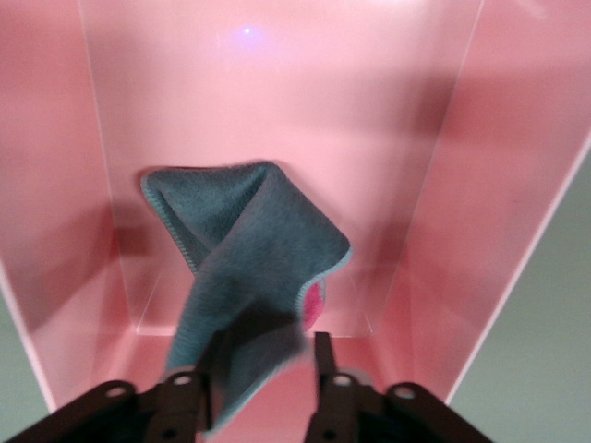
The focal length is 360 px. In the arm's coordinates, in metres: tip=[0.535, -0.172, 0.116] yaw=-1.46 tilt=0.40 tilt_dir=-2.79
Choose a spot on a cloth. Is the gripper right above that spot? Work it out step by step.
Cloth: pixel (247, 269)
Going straight down, the gripper lands at: (274, 352)
Offset right in the picture ≈ -0.011 m
Offset up in the picture ≈ 0.022 m
Picture right, in the arm's axes = (cos(yaw), sin(yaw)) = (cos(-1.46), sin(-1.46)) = (0.111, -0.994)
Picture up, in the arm's axes = (-sin(yaw), cos(yaw)) = (0.994, 0.111)
Move = offset right × picture right + offset up × picture up = -0.011 × (0.111, -0.994) + 0.022 × (0.994, 0.111) = (0.021, 0.013) m
Goal = tip + move = (0.535, -0.172) + (0.021, 0.013) = (0.556, -0.159) m
Distance to move = √(0.021² + 0.013²) = 0.025 m
Lined up (within 0.02 m)? 0.025 ≥ 0.02, so no
